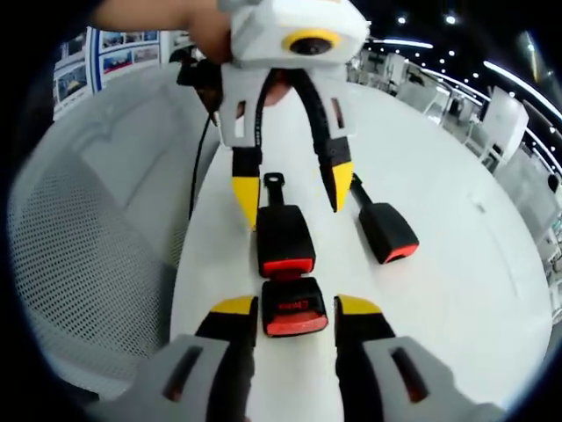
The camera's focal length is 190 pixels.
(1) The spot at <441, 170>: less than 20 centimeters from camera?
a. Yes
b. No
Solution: b
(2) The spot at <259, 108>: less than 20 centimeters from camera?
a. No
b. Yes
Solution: b
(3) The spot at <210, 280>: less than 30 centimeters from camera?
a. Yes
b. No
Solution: a
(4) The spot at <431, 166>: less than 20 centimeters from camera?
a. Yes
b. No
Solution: b
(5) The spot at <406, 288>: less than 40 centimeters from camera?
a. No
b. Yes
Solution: b
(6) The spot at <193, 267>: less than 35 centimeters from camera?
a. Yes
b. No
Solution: a
